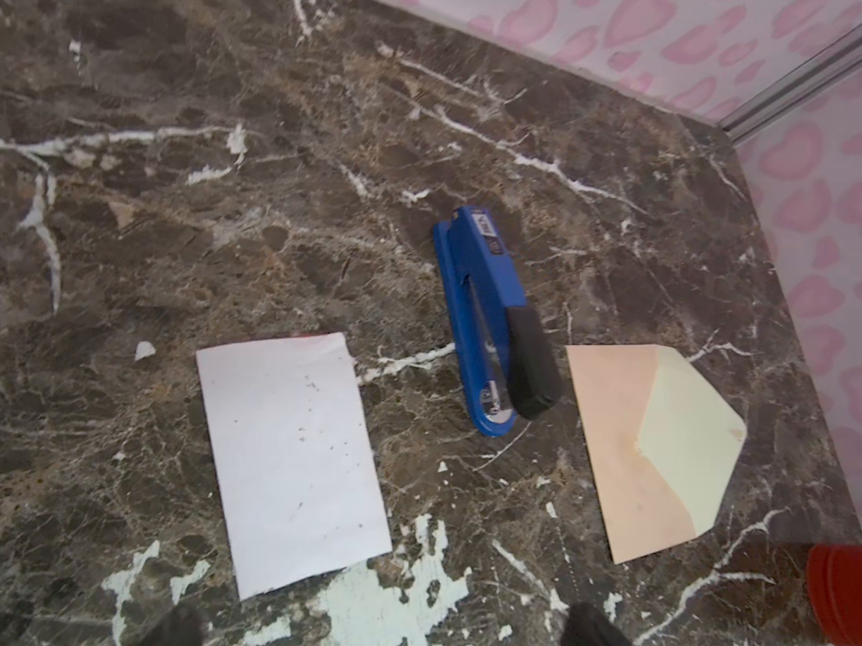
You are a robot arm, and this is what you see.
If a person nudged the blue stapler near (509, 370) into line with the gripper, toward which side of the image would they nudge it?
left

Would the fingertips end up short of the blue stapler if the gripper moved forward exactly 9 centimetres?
yep

